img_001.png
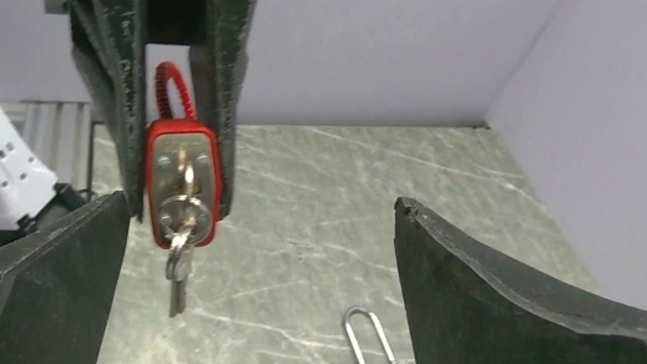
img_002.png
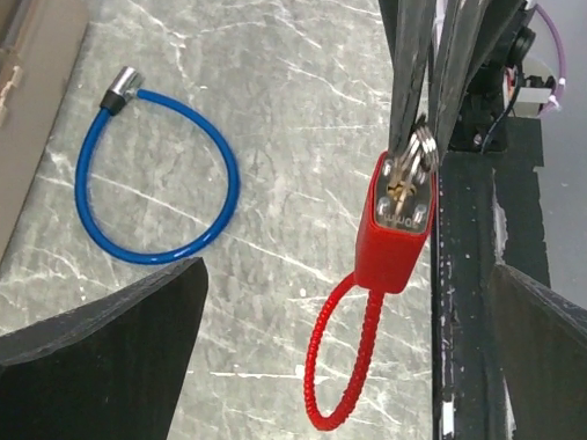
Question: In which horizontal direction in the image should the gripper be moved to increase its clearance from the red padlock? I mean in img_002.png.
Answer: left

